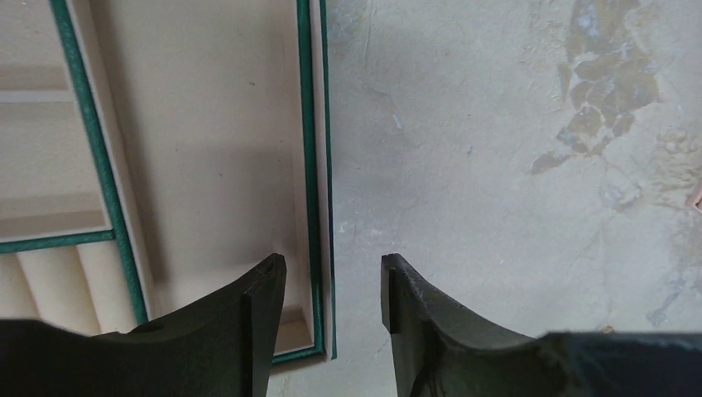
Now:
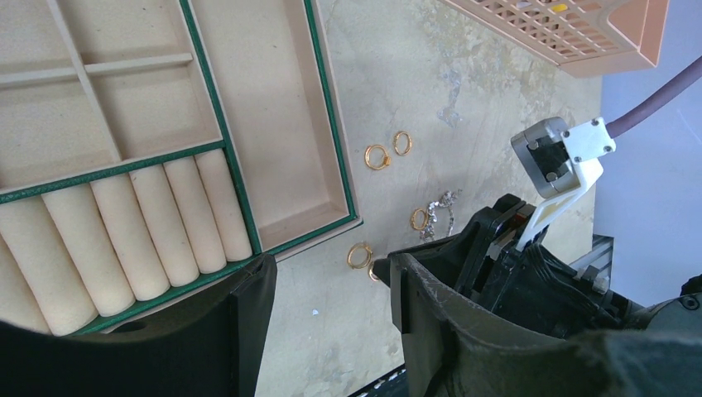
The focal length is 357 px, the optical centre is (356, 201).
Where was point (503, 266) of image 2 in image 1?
moved
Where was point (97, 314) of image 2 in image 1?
out of view
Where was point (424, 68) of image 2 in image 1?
[656, 274]
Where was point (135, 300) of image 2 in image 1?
out of view
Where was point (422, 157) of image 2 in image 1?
hidden
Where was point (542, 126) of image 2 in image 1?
moved
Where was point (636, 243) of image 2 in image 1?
out of view
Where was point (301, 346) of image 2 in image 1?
out of view
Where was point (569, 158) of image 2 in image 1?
out of view
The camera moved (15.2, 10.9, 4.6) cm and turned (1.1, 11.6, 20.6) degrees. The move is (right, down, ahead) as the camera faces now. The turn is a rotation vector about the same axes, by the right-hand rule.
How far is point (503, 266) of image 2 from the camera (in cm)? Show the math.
In image 1: it moved, so can't triangulate
Depth by eye ≈ 19.9 cm
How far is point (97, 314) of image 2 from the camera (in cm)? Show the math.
In image 1: out of view, so can't triangulate
Depth by eye ≈ 16.4 cm
